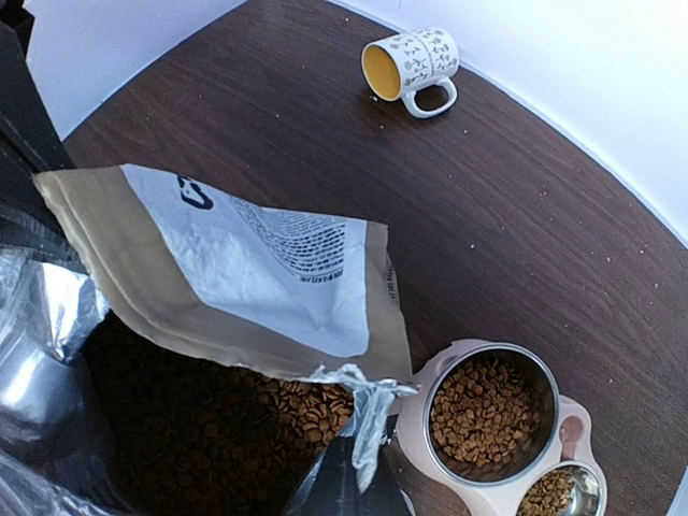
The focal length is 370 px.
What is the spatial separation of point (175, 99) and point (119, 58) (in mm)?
171

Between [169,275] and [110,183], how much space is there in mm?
31

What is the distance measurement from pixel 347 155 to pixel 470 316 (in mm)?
249

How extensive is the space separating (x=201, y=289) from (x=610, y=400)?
0.498 m

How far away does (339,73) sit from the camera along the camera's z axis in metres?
0.511

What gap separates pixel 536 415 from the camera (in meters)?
0.313

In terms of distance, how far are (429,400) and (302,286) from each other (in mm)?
225

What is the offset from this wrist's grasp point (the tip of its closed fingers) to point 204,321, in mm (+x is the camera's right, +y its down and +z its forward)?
(-41, -36, 2)

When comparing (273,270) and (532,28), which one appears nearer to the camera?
(273,270)

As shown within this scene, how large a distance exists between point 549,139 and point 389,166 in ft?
0.926

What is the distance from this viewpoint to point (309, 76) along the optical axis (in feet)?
1.654

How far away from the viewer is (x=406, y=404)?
1.097 ft

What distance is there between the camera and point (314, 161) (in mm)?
448

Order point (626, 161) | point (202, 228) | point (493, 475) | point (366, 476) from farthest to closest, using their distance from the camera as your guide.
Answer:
point (626, 161)
point (493, 475)
point (202, 228)
point (366, 476)

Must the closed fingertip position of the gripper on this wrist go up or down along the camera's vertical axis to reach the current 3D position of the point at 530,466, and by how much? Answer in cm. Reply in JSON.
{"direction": "down", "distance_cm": 14.6}

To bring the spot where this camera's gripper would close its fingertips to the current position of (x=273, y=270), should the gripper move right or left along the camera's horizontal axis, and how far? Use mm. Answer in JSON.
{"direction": "left", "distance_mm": 28}

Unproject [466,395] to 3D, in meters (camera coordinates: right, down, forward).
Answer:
(0.109, 0.130, 0.312)

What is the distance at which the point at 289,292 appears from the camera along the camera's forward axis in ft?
0.404

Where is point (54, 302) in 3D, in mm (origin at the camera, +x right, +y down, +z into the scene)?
(-100, 16, 94)

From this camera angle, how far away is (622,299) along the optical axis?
1.363ft

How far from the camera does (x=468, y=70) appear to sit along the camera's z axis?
1.773ft

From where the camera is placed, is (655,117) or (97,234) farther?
(655,117)

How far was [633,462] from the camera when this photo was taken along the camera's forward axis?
33.4 cm

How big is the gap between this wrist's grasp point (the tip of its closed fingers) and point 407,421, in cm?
26.0

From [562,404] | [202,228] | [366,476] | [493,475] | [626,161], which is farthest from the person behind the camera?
[626,161]

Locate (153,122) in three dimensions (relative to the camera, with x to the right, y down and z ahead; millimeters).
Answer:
(-288, -196, 458)
